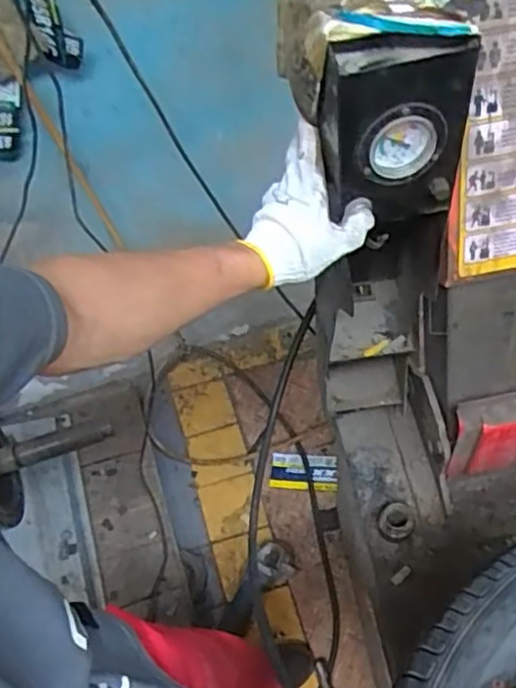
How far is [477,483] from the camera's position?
3.181 ft

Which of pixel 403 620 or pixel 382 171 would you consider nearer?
pixel 382 171

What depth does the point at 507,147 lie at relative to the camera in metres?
0.69

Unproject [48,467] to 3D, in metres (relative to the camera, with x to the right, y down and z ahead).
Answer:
(-0.450, 0.278, 1.394)

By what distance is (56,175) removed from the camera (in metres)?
1.11

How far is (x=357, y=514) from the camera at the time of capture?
39.44 inches

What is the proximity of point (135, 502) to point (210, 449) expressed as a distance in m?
0.24

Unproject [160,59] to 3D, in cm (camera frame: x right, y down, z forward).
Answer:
(-14.1, -42.3, 106.4)

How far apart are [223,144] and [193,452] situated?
715 millimetres

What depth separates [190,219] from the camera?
3.942 ft

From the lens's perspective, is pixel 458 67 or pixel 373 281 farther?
pixel 373 281

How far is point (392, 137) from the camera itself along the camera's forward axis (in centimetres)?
56.8

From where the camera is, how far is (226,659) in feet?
2.55

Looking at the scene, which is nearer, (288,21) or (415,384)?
(288,21)

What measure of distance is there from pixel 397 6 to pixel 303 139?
6.40 inches

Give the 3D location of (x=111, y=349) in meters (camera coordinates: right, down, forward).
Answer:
(-0.113, 0.008, 0.515)

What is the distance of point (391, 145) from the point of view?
0.57 metres

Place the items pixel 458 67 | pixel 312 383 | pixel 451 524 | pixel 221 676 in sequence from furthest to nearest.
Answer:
pixel 312 383, pixel 451 524, pixel 221 676, pixel 458 67

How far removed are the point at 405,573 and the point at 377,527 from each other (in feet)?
0.27

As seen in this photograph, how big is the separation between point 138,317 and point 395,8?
0.967 feet

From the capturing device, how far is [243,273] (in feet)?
2.09

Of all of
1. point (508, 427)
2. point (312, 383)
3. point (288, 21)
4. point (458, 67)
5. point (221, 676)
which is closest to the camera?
point (458, 67)

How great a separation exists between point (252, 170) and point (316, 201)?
2.161ft
